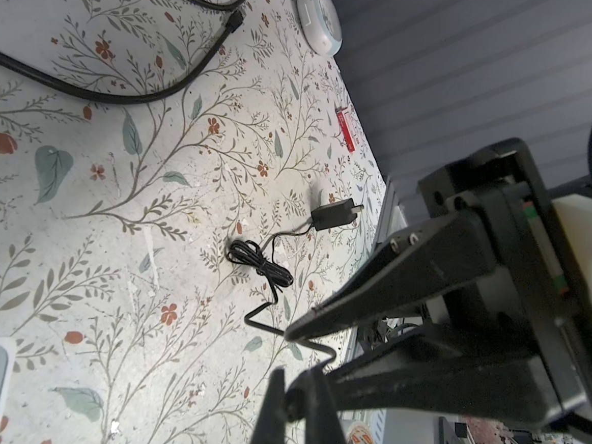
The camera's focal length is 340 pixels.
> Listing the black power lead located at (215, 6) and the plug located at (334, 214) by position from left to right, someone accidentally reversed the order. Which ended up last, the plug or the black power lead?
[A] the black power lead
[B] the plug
A
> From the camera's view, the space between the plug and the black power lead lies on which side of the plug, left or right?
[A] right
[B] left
B
